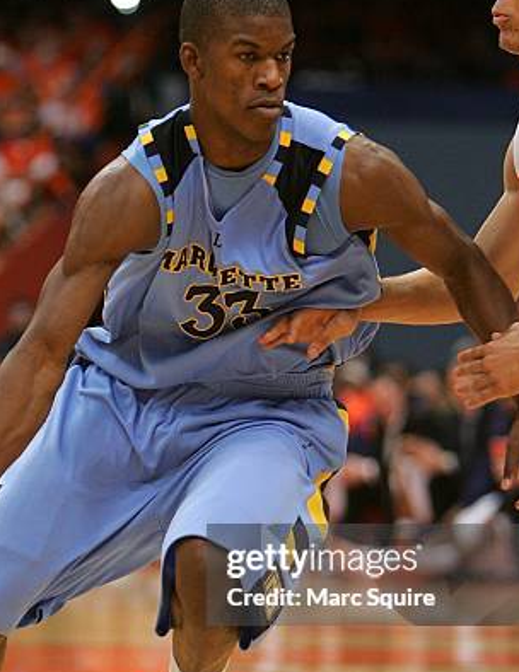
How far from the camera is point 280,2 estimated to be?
10750mm

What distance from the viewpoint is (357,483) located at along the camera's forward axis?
107ft

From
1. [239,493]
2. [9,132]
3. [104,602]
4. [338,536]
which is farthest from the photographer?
[9,132]

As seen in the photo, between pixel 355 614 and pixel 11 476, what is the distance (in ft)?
5.82

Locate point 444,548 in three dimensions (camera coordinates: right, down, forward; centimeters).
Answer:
(67, 77, 1506)

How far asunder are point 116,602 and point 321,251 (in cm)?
1972

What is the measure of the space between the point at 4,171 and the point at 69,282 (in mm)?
34725

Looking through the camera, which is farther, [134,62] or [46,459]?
[134,62]

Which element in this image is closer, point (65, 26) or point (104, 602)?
point (104, 602)

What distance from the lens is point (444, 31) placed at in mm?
49484

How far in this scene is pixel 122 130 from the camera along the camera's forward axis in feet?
147

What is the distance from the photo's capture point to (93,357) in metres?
12.0

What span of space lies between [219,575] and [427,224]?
49.5 inches

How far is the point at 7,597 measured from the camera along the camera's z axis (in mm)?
11010

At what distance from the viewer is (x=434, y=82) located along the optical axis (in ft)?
149

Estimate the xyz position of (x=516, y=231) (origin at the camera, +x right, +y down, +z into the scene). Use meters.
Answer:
(0.75, -0.31, 12.15)

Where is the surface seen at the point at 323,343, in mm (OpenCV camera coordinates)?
(176, 21, 11432)

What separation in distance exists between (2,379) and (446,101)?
33.0m

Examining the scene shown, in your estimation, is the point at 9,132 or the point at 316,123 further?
the point at 9,132

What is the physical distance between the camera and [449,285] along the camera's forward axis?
37.5ft

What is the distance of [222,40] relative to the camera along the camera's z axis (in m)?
10.7

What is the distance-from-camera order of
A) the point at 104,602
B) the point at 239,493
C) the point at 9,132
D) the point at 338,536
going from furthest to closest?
the point at 9,132, the point at 104,602, the point at 338,536, the point at 239,493

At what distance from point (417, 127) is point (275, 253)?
3173 cm
